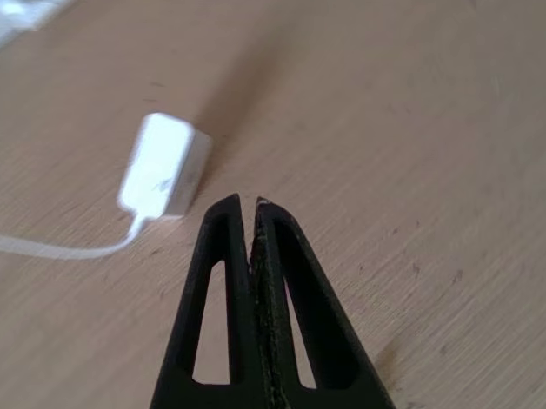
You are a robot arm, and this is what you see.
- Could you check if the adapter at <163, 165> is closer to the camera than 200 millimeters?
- no
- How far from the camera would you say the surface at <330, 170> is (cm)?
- approx. 38 centimeters
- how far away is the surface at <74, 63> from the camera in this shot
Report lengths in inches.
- approx. 16 inches
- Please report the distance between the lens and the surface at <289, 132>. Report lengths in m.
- approx. 0.39 meters
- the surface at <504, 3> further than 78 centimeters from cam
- no
